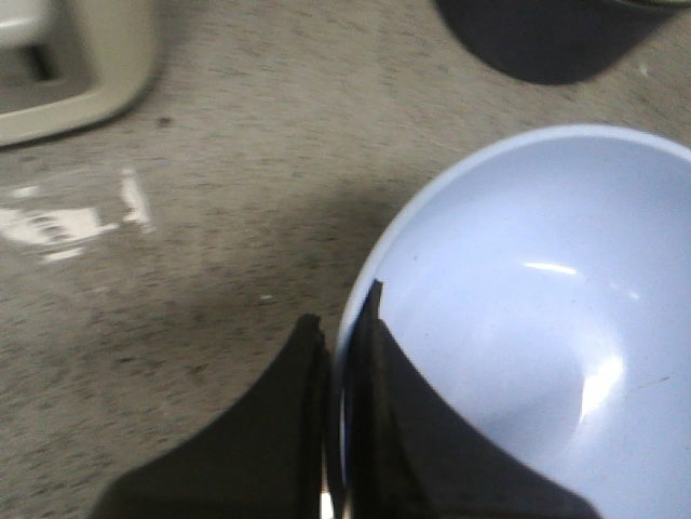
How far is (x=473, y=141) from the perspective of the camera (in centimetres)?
32.4

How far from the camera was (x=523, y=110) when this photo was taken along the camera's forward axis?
1.110 ft

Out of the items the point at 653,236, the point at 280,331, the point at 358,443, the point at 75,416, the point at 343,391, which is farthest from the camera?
the point at 280,331

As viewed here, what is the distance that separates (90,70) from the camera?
0.202m

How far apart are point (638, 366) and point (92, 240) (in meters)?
0.236

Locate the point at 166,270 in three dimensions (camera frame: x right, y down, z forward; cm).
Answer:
(-8.8, 1.7, 26.0)

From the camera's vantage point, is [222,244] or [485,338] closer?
[485,338]

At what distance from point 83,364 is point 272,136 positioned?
0.147m

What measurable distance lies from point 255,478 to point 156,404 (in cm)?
20.0

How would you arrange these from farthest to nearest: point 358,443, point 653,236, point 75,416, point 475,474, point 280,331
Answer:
point 280,331 > point 75,416 > point 653,236 > point 358,443 > point 475,474

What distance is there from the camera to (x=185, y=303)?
257 mm

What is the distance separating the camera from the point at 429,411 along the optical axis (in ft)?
0.270

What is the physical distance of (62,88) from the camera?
203 mm

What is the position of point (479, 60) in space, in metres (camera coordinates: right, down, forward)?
(0.085, -0.112, 0.340)

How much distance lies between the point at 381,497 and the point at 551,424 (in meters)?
0.128

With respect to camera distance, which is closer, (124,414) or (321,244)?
(124,414)

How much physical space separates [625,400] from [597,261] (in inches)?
1.83

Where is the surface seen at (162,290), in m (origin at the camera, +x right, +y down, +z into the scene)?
(-0.089, 0.026, 0.256)

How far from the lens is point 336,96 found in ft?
1.021

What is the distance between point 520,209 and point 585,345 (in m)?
0.053

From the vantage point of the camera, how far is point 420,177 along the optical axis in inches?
12.15

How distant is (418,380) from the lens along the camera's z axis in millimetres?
93

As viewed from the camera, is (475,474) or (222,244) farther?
(222,244)
